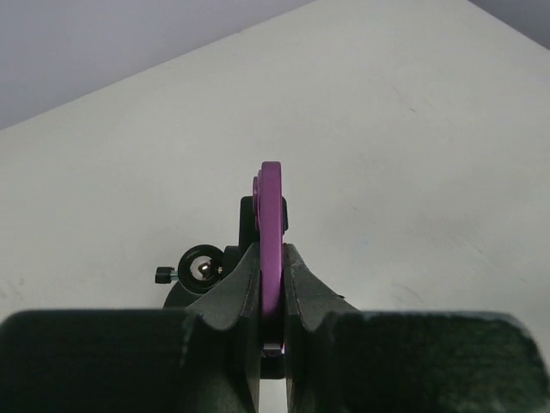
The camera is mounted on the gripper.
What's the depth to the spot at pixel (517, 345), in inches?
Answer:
1.3 inches
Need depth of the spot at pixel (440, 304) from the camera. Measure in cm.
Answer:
34.9 centimetres
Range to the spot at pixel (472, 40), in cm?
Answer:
55.8 centimetres
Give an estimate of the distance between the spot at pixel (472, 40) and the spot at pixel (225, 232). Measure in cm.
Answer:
52.5 centimetres
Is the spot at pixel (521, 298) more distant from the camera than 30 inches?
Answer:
no
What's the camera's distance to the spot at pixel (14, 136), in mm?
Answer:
436 millimetres
